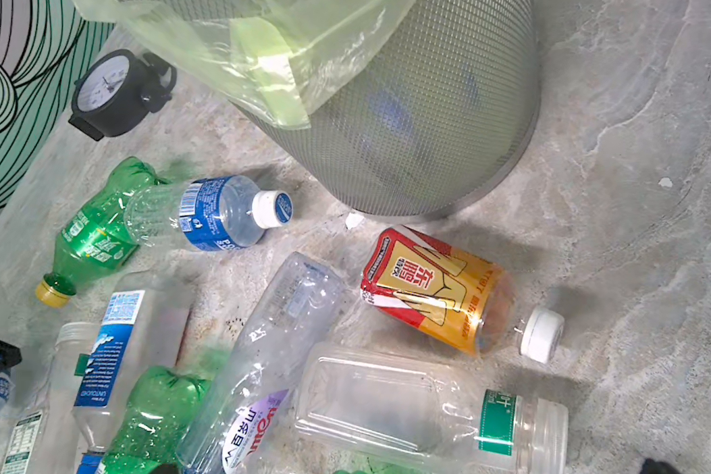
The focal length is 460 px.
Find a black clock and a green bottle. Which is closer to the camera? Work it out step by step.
Black clock: pixel (125, 90), depth ≈ 57.1 cm
Green bottle: pixel (94, 242), depth ≈ 45.2 cm
Comparison: 45.2 < 57.1
Closer to the camera: green bottle
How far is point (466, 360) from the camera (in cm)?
32.5
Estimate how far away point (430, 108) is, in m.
0.266
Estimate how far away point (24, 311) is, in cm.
52.5
